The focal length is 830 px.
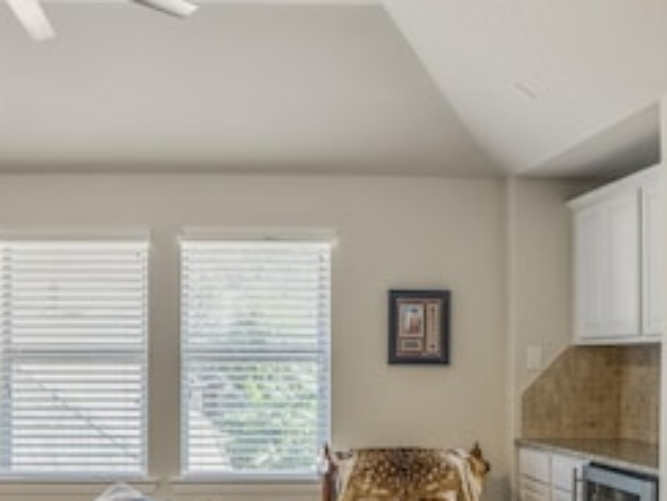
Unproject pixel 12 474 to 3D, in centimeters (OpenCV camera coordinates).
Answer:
(-191, 133, 458)

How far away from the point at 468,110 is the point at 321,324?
4.74ft

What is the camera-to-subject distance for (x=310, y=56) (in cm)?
448

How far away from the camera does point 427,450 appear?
187 inches

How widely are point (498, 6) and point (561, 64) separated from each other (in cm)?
38

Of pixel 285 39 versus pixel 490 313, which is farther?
pixel 490 313

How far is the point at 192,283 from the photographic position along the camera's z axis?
16.3ft

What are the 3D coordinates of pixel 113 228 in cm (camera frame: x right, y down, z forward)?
(-133, -13, 491)

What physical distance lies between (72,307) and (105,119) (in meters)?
1.12

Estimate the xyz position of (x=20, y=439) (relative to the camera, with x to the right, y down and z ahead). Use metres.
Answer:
(-1.88, 1.12, 4.64)

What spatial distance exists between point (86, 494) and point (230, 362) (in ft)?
3.86

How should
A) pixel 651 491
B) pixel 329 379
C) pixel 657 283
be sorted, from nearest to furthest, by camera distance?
pixel 651 491 < pixel 657 283 < pixel 329 379

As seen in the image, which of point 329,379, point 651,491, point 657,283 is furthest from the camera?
point 329,379

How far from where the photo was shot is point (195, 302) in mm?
4958

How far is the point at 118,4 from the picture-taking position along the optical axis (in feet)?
13.5

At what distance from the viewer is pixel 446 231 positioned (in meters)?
5.31

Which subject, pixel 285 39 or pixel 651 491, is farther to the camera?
pixel 285 39

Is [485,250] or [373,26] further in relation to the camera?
[485,250]

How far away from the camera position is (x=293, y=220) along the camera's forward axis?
5.14m

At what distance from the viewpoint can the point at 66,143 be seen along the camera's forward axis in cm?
470

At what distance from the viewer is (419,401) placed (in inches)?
201

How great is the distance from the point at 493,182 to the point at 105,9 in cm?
255

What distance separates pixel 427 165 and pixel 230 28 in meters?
1.54
